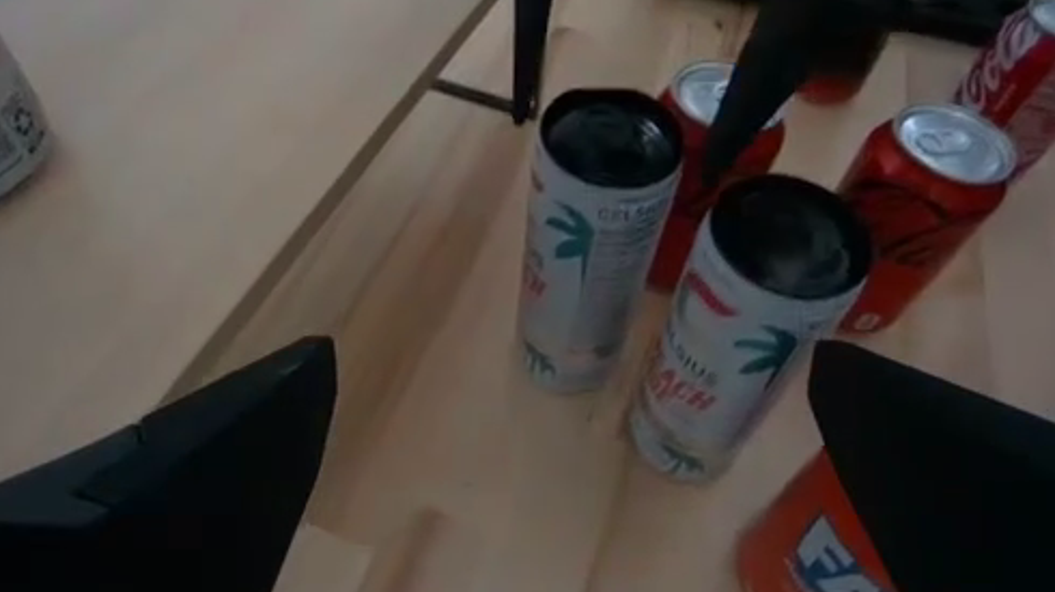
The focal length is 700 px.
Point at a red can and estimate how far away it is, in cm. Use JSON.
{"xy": [922, 186], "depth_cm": 31.3}
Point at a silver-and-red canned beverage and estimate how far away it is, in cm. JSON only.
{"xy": [1051, 61], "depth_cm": 38.7}
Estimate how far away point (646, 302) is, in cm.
40.3
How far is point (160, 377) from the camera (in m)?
0.20
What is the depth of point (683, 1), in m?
0.60
